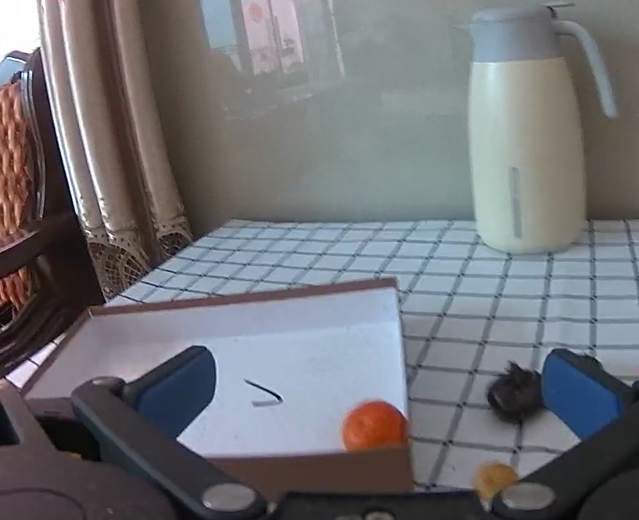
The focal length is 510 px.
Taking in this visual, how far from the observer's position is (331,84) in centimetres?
67.8

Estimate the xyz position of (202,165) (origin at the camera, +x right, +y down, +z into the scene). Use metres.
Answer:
(-0.202, -0.158, 0.842)

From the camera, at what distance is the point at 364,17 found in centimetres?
61.6

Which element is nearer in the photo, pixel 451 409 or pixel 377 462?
pixel 377 462

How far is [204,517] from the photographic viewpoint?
0.184 feet

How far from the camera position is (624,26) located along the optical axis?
1.535ft

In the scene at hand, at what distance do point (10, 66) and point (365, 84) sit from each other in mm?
811

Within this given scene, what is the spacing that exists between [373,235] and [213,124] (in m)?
0.33

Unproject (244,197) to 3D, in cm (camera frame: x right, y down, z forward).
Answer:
(-12.4, -10.1, 82.6)

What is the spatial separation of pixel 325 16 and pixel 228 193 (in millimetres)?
337

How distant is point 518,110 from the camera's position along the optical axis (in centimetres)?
46.6

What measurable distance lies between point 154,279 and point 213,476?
0.64 m

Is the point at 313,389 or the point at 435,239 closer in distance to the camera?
the point at 313,389

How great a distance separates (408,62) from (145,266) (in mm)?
533

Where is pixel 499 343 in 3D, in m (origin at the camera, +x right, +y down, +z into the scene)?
(0.149, 0.071, 0.402)

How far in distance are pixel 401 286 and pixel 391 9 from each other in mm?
356

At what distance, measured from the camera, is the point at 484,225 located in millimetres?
552

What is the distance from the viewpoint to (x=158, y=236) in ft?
2.74

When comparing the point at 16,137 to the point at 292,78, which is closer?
the point at 292,78

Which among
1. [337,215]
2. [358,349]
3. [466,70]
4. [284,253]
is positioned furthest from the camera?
[337,215]

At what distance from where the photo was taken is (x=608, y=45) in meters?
0.49

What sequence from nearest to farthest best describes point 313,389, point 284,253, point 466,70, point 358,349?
point 313,389 → point 358,349 → point 466,70 → point 284,253

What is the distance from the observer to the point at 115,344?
1.651 ft
